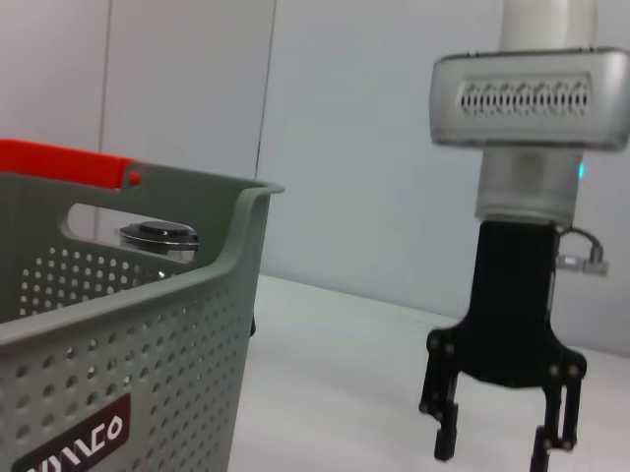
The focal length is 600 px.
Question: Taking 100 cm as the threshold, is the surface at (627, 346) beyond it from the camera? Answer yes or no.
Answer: no

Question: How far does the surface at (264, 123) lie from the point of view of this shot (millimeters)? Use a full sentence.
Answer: The camera is separated from the surface at (264, 123) by 961 mm.

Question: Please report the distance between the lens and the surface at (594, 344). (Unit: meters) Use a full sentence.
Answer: The range from the camera to the surface at (594, 344) is 0.815 m.

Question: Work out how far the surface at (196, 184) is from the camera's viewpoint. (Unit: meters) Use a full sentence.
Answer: The z-distance from the camera to the surface at (196, 184) is 0.394 m.

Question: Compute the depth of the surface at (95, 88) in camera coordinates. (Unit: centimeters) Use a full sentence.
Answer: In this image, the depth of the surface at (95, 88) is roughly 58.3 cm.

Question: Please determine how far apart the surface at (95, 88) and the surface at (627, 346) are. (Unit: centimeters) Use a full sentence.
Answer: Measured in 3D, the distance from the surface at (95, 88) to the surface at (627, 346) is 72.2 cm.

